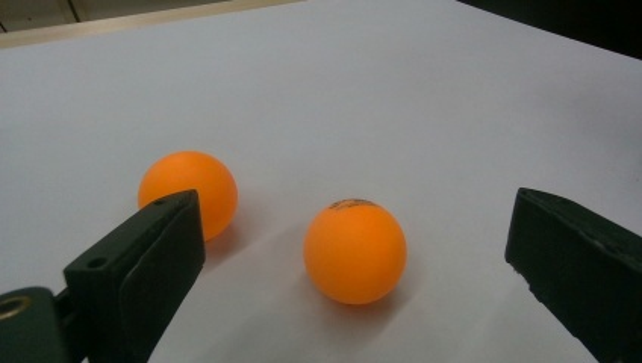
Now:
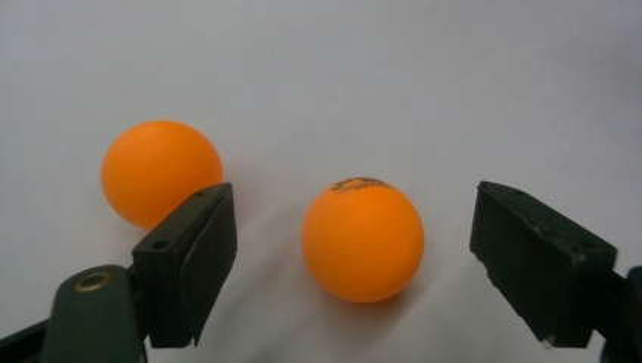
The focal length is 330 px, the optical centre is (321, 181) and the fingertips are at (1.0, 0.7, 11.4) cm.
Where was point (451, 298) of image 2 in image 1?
[434, 305]
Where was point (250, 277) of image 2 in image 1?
[256, 285]
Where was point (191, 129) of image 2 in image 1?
[213, 158]
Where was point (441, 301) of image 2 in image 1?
[425, 308]
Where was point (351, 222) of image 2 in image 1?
[345, 233]
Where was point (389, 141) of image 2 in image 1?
[382, 171]
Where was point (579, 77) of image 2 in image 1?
[551, 119]
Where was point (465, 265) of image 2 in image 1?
[446, 277]
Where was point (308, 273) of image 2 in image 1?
[308, 279]
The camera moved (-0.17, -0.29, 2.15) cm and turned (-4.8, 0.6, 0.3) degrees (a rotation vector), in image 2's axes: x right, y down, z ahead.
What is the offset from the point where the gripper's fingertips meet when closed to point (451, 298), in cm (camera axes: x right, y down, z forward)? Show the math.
Match in image 1: (434, 305)
Lens distortion: small
Without the rotation = (434, 305) rotated by (4.8, -0.6, -0.3) degrees = (428, 273)
Parallax in y = 273 − 298 = -25 px
Pixels from centre = 273 − 181 = 92 px
Depth = (focal length × move down − pixels from centre × move ahead) / parallax = (330 × (-0.29) − 92 × 2.15) / (-25) = (-95.7 − 197.8) / (-25) = -293.5 / (-25) = 11.7 cm
Right of the camera = (x − centre x) × depth / focal length = (451 − 321) × 11.7 / 330 = 4.6 cm
Down from the camera = (y − centre y) × depth / focal length = (298 − 181) × 11.7 / 330 = 4.1 cm
From the fingertips = (right, down, depth) − fingertips = (4.6, 4.1, 11.7) − (1.0, 0.7, 11.4) = (3.6, 3.4, 0.3) cm
Between the fingers? no
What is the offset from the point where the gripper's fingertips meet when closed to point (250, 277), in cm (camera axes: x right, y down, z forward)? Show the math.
Match in image 1: (256, 285)
Lens distortion: small
Without the rotation = (256, 285) rotated by (4.8, -0.6, -0.3) degrees = (254, 256)
Parallax in y = 256 − 277 = -21 px
Pixels from centre = 256 − 181 = 75 px
Depth = (focal length × move down − pixels from centre × move ahead) / parallax = (330 × (-0.29) − 75 × 2.15) / (-21) = (-95.7 − 161.25) / (-21) = -256.95 / (-21) = 12.2 cm
Right of the camera = (x − centre x) × depth / focal length = (250 − 321) × 12.2 / 330 = -2.6 cm
Down from the camera = (y − centre y) × depth / focal length = (277 − 181) × 12.2 / 330 = 3.5 cm
From the fingertips = (right, down, depth) − fingertips = (-2.6, 3.5, 12.2) − (1.0, 0.7, 11.4) = (-3.6, 2.8, 0.8) cm
Between the fingers? no
